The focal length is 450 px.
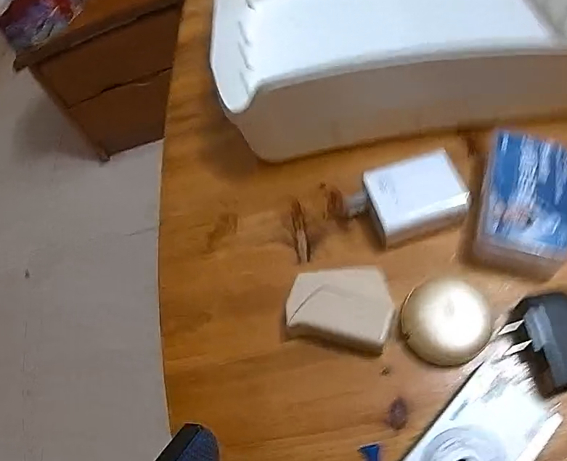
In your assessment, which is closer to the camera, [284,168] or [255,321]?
[255,321]

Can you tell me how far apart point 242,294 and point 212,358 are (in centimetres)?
4.4

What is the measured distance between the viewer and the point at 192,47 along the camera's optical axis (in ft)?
1.353

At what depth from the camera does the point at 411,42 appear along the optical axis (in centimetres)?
35.5

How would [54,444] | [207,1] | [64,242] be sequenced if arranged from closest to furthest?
1. [207,1]
2. [54,444]
3. [64,242]

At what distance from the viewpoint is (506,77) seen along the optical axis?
0.816 feet

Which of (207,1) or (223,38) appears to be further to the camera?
(207,1)

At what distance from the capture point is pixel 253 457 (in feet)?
0.755

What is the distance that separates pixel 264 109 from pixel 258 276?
0.335 ft

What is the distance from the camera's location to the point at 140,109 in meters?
1.145

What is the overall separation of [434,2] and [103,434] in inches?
40.38

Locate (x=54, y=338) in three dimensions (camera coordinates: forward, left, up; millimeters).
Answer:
(1051, 622, -249)

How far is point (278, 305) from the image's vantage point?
0.269m

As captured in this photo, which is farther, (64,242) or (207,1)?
(64,242)

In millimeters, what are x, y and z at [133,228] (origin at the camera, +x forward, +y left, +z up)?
(1141, 399, 16)

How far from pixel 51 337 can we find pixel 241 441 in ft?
3.365

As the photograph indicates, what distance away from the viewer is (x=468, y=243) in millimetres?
260

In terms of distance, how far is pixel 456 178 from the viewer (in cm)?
25.3

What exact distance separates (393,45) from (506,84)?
12.9 centimetres

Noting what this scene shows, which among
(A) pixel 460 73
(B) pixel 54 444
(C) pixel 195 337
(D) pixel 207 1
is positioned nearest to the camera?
(A) pixel 460 73

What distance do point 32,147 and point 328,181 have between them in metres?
1.526

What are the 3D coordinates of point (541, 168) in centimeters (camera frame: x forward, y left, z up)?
(23.9, -15.4, 4.3)

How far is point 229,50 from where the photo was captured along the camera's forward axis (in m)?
0.308
